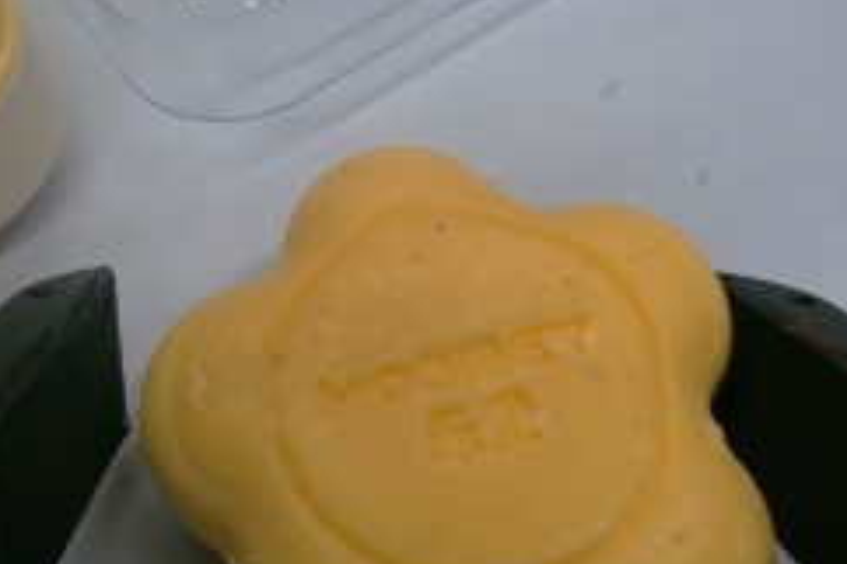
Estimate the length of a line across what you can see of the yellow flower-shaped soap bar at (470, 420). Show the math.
Actual size ≈ 5.4 cm
Edge pixels: (145, 420), (708, 420)
Size in pixels = 708 - 145 = 563 px
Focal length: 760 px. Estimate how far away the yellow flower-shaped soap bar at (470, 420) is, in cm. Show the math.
Distance from the camera = focal length × actual size / size in pixels = 760 × 5.4 / 563 = 7.3 cm
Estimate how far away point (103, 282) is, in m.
0.09
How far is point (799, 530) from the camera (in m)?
0.07
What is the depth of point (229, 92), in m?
0.13
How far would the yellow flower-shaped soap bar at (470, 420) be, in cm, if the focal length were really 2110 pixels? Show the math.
Distance from the camera = focal length × actual size / size in pixels = 2110 × 5.4 / 563 = 20.2 cm
